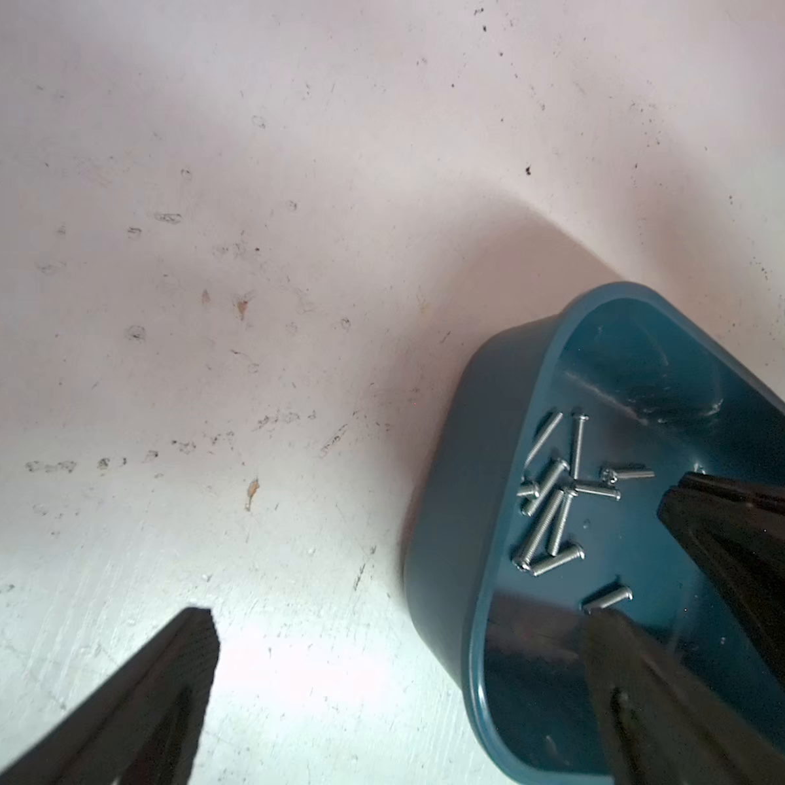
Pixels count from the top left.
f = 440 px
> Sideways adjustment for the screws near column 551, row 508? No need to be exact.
80 millimeters right
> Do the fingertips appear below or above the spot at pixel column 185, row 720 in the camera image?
above
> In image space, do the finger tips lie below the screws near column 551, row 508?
yep
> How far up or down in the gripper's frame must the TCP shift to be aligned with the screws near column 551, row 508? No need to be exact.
66 millimeters down
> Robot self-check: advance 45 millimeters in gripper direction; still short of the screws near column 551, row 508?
yep
